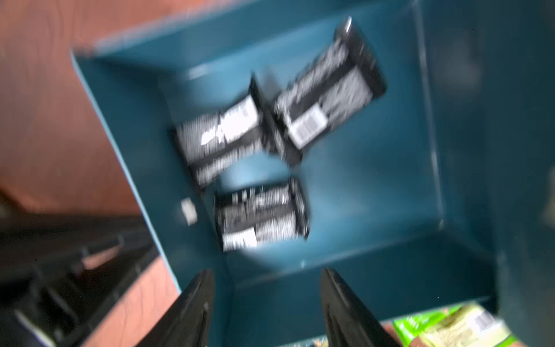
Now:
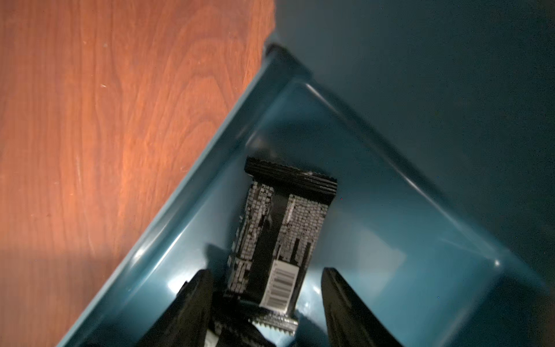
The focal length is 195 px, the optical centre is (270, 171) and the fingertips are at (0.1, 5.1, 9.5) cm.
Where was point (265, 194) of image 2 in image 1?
[340, 53]
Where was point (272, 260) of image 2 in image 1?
[315, 103]
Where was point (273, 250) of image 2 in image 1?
[321, 96]
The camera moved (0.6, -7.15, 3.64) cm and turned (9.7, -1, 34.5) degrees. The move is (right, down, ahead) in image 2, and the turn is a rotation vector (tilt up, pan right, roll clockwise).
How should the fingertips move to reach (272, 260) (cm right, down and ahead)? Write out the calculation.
Same point in image 1: (315, 103)
Lens distortion: small, but non-square pixels can throw off triangulation
Depth by eye ≈ 10.7 cm
Right of the camera ≈ 0.1 cm
Down from the camera ≈ 4.6 cm
From the fingertips = (right, down, depth) - fingertips = (0.1, 4.6, 10.7) - (0.1, 5.1, 9.5) = (0.0, -0.5, 1.2) cm
If I closed now, would that point be between the fingertips? maybe
